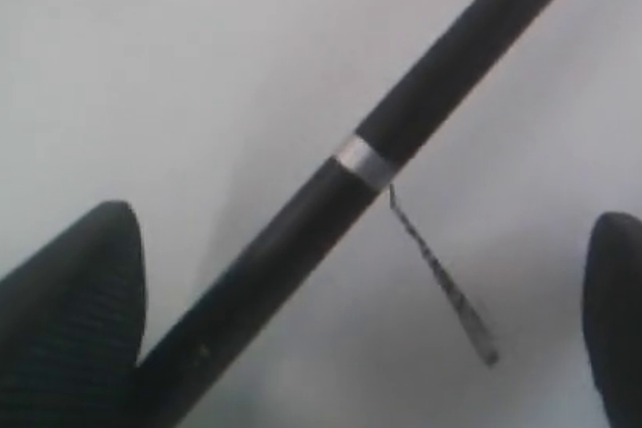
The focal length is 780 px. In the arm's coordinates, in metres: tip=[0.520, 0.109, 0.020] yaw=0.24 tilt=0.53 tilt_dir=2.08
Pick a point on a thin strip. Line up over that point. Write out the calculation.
Thin strip: at (443, 284)
Going straight down, the gripper lands at: (379, 290)
Gap right in the image ~ 0.012 m
Gap up in the image ~ 0.001 m
Image right, in the arm's axes = (cos(yaw), sin(yaw)) = (cos(0.24), sin(0.24)) = (0.971, 0.238)
Image up, in the arm's axes = (-sin(yaw), cos(yaw)) = (-0.238, 0.971)
Move = gap right * image right + gap up * image up = 0.012 * (0.971, 0.238) + 0.001 * (-0.238, 0.971) = (0.011, 0.004) m
Goal = tip + move = (0.520, 0.109) + (0.011, 0.004) = (0.531, 0.113) m
Distance to move = sqrt(0.011**2 + 0.004**2) = 0.012 m
Lined up before the move (within 0.02 m)? 0.012 < 0.02, so yes
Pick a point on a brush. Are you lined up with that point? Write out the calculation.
Brush: at (382, 143)
Going straight down, the gripper lands at: (379, 290)
Gap right in the image ~ 0.006 m
Gap up in the image ~ 0.023 m
Image right, in the arm's axes = (cos(yaw), sin(yaw)) = (cos(0.24), sin(0.24)) = (0.971, 0.238)
Image up, in the arm's axes = (-sin(yaw), cos(yaw)) = (-0.238, 0.971)
Move = gap right * image right + gap up * image up = 0.006 * (0.971, 0.238) + 0.023 * (-0.238, 0.971) = (0.000, 0.024) m
Goal = tip + move = (0.520, 0.109) + (0.000, 0.024) = (0.520, 0.133) m
Distance to move = sqrt(0.000**2 + 0.024**2) = 0.024 m
Lined up (within 0.02 m)? 0.024 >= 0.02, so no
